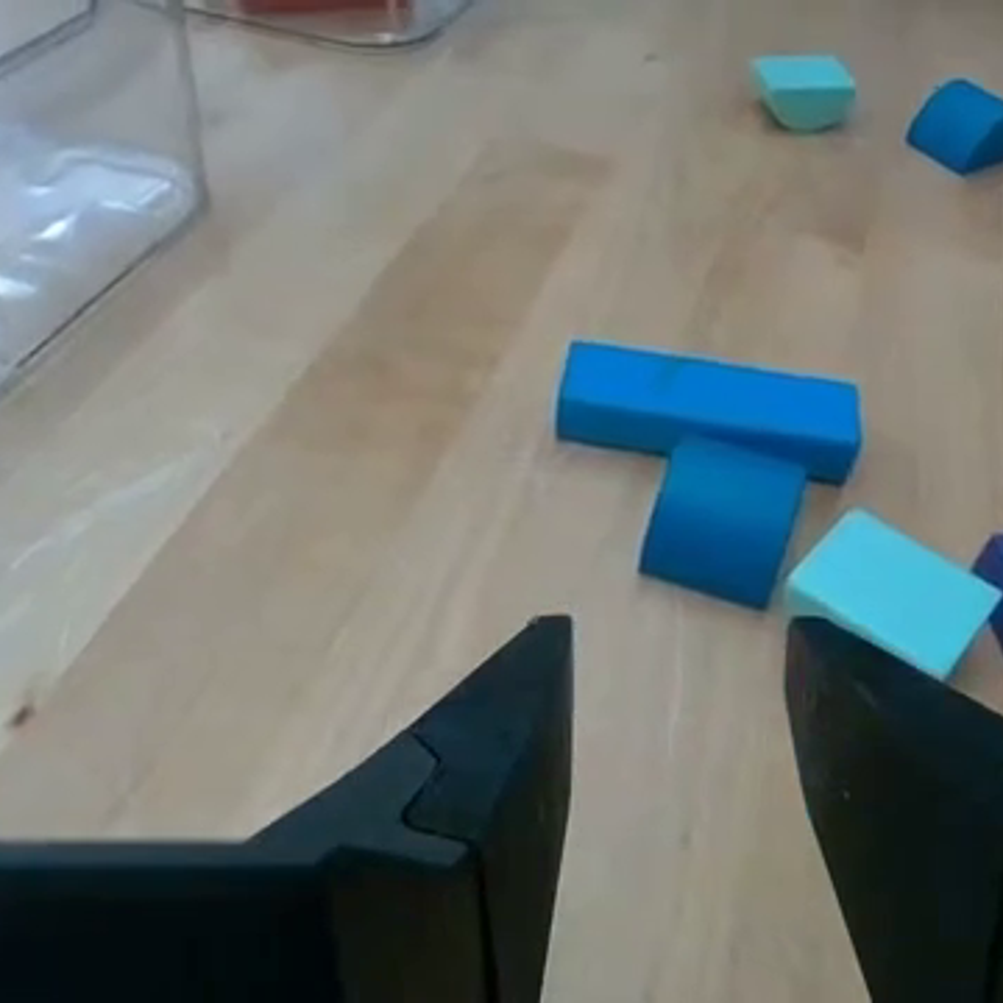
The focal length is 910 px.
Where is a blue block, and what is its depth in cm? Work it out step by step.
Position in the image: (642, 399)
Endpoints: (562, 388), (859, 435)
Size in pixels = √((859 - 562)² + (435 - 388)²) = 301 px
Real size ≈ 7.4 cm
Depth = focal length × real size / size in pixels = 910 × 7.4 / 301 = 22.4 cm
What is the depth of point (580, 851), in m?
0.16
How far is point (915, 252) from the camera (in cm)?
30.3
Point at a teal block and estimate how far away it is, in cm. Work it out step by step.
Position in the image: (876, 583)
Endpoints: (812, 553), (969, 643)
Size in pixels = √((969 - 812)² + (643 - 553)²) = 181 px
Real size ≈ 3.5 cm
Depth = focal length × real size / size in pixels = 910 × 3.5 / 181 = 17.6 cm
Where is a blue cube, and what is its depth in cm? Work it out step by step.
Position in the image: (734, 488)
Endpoints: (701, 590), (744, 448)
Size in pixels = √((744 - 701)² + (590 - 448)²) = 148 px
Real size ≈ 3.4 cm
Depth = focal length × real size / size in pixels = 910 × 3.4 / 148 = 20.9 cm
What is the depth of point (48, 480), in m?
0.21
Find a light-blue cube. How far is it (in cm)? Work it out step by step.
Position in the image: (801, 82)
Endpoints: (762, 94), (853, 94)
Size in pixels = 853 - 762 = 91 px
Real size ≈ 3.6 cm
Depth = focal length × real size / size in pixels = 910 × 3.6 / 91 = 36.0 cm
